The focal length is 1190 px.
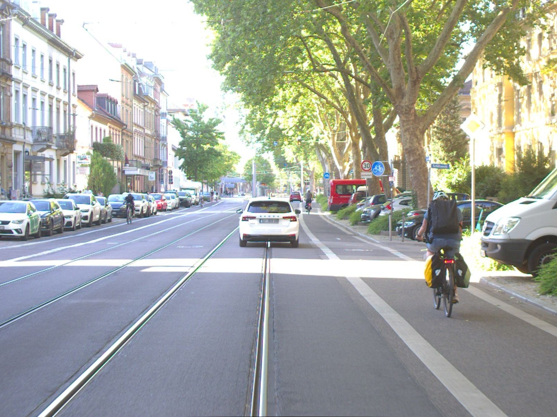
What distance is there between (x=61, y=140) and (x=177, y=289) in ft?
196

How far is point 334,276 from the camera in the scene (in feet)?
73.7

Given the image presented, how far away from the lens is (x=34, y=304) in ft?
54.4

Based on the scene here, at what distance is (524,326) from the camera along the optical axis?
48.7 ft

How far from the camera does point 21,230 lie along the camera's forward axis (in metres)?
43.1

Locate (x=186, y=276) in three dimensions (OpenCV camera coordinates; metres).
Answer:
(-1.69, 1.24, 21.90)

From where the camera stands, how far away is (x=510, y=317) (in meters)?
15.9

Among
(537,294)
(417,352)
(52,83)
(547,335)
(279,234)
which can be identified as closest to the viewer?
(417,352)

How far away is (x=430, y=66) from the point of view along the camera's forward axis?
47234 millimetres

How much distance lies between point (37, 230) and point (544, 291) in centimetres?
2761

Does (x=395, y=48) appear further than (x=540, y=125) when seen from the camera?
No

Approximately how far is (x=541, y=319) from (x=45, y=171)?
213ft

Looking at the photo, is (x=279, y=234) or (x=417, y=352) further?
(x=279, y=234)

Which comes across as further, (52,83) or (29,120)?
(52,83)

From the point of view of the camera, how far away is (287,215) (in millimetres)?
33257

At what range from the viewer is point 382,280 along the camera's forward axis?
21796mm

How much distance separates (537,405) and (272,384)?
2.09 meters

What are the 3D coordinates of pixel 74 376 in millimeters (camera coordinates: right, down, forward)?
(-1727, 1413, 10090)

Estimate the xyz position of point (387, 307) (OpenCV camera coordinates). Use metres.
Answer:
(1.54, 1.39, 16.79)

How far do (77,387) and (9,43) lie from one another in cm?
5943

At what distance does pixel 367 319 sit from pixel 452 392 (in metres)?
5.43

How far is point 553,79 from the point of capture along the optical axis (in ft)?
241

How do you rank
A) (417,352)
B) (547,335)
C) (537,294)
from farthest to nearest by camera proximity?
(537,294)
(547,335)
(417,352)
